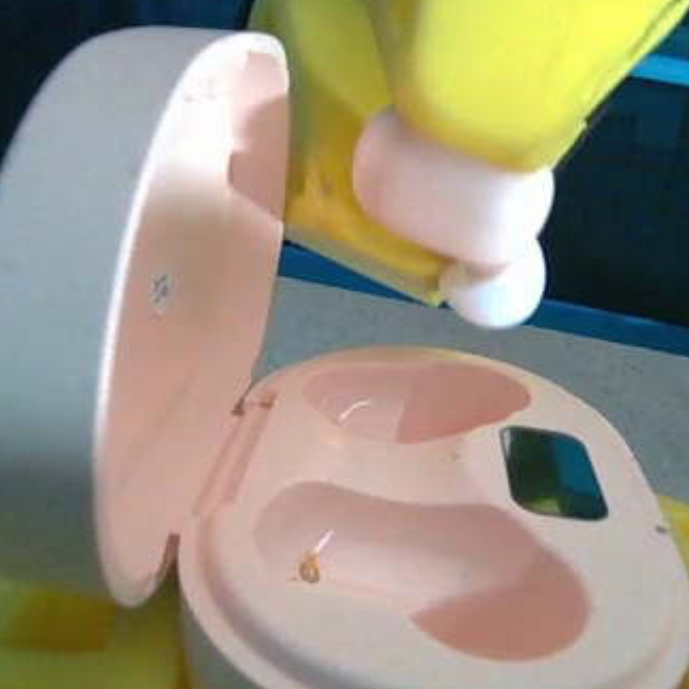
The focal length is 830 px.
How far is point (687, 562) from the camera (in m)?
0.067
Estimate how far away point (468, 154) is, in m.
0.080
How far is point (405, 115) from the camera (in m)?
0.079
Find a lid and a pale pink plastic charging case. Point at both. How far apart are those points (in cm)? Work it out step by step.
Lid: at (135, 228), depth: about 4.3 cm
Pale pink plastic charging case: at (460, 617), depth: about 6.0 cm
Offset in the image plane: about 3.3 cm
Depth offset = 6.0 - 4.3 = 1.7 cm
Straight-line distance = sqrt(offset in the image plane^2 + depth offset^2) = sqrt(3.3^2 + 1.7^2) = 3.7 cm
